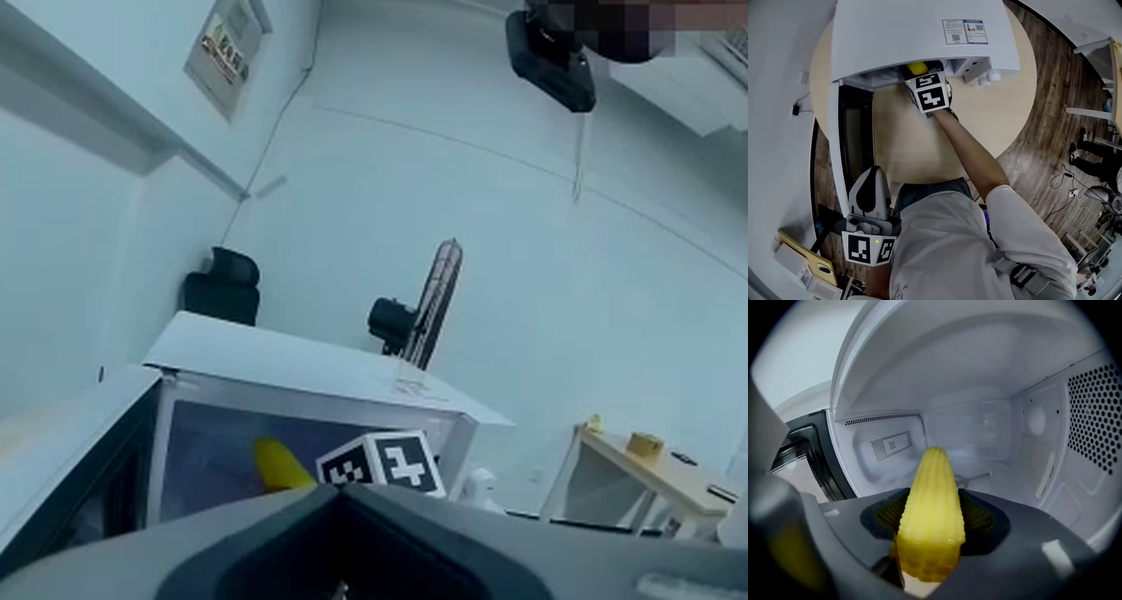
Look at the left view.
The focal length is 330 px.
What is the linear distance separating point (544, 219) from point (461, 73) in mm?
996

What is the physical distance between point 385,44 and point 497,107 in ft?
2.528

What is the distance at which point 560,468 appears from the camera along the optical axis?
1.865m

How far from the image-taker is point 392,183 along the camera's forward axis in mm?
1814

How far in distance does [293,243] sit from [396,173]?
2.284 ft

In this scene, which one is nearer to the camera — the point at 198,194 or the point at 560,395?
the point at 198,194

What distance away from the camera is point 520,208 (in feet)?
6.016

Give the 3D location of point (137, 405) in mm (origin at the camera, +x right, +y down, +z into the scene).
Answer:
(-152, 67, 176)

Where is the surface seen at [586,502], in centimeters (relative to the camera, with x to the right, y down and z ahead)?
(146.4, 131.2, 183.9)

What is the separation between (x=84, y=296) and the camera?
35.34 inches

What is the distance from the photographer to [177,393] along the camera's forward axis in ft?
0.807

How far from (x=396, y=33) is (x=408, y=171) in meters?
0.932

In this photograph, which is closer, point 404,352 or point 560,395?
point 404,352

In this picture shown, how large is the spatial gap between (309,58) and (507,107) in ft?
4.024

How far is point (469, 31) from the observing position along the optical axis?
5.894 ft

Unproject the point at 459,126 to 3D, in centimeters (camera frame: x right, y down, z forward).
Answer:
(50.2, -100.0, 182.1)

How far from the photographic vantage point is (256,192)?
175.0 centimetres

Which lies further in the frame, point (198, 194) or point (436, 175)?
point (436, 175)

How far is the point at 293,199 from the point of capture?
1792 millimetres

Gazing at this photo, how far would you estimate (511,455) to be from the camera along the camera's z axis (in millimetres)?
1850

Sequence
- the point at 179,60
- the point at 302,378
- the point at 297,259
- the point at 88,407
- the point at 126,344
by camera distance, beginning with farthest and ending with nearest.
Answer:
the point at 297,259 > the point at 126,344 > the point at 179,60 > the point at 302,378 > the point at 88,407

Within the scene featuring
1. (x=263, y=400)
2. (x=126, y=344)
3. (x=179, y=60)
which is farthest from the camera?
(x=126, y=344)

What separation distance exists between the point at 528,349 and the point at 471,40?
1.913 metres
